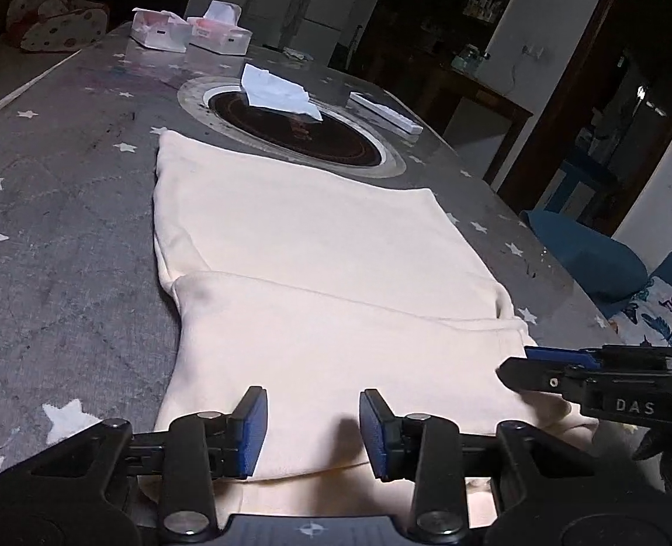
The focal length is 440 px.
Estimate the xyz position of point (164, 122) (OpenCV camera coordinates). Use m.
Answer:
(-0.175, -0.157, 0.406)

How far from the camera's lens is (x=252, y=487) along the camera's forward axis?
14.6 cm

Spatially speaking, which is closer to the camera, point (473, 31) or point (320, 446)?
point (320, 446)

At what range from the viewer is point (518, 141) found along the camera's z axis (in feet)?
8.328

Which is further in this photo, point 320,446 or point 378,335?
point 378,335

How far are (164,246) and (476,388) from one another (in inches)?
7.70

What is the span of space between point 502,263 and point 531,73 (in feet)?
8.615

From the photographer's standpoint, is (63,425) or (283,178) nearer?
(63,425)

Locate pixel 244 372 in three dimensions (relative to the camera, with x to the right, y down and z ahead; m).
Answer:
(-0.038, 0.042, 0.177)

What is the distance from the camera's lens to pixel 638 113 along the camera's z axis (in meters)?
3.132

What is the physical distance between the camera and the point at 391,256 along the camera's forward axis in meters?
0.338

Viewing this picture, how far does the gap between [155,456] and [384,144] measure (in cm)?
61.2

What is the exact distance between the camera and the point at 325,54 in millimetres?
4348

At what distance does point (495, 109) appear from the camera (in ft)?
7.741

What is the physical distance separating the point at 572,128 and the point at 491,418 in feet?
9.081

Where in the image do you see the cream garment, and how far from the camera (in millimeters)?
(311, 256), 293 millimeters

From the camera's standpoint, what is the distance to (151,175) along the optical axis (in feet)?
1.024

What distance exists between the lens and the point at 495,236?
0.508m
